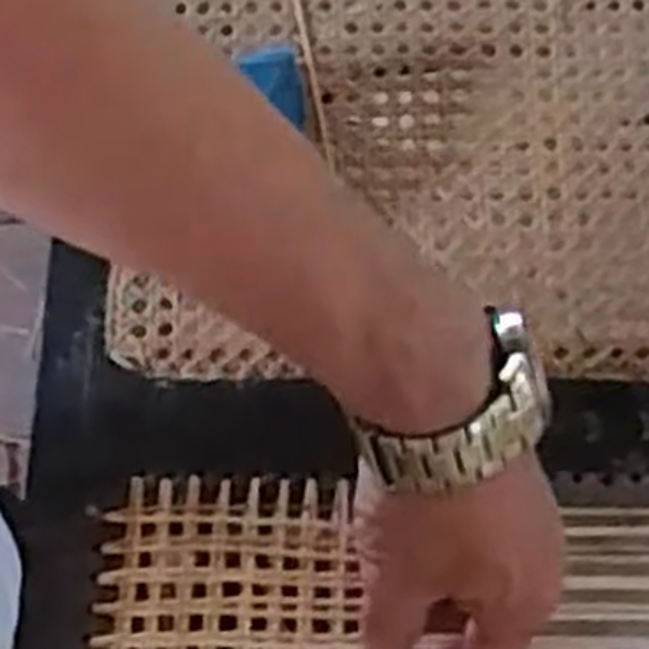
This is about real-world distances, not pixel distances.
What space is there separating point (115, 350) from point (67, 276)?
40 mm

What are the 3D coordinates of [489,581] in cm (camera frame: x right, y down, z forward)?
(5.4, 8.3, 41.4)

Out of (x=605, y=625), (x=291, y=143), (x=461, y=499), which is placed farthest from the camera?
(x=605, y=625)

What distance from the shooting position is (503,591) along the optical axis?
42.0 cm

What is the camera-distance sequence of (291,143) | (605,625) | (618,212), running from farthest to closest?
1. (618,212)
2. (605,625)
3. (291,143)

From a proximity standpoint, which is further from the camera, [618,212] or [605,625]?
[618,212]

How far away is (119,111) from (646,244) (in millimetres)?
319

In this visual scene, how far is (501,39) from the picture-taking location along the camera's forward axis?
58.4cm

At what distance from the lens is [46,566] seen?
0.542 metres

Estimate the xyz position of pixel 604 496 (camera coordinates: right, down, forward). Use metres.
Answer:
(0.120, 0.073, 0.535)

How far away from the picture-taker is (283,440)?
21.55 inches

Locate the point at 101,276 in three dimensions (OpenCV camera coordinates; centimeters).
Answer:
(-10.1, -2.3, 55.7)

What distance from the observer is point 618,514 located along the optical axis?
53.1 centimetres

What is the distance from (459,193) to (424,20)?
92 mm

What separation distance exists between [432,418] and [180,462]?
19.2cm

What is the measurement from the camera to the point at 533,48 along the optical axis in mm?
583

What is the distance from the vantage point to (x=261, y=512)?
53.7cm

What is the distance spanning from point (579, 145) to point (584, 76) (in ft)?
0.122

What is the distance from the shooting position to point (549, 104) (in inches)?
22.72

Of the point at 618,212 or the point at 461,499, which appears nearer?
the point at 461,499

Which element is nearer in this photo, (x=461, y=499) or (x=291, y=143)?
(x=291, y=143)

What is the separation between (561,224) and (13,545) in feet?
0.925

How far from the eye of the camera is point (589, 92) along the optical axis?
1.894 ft
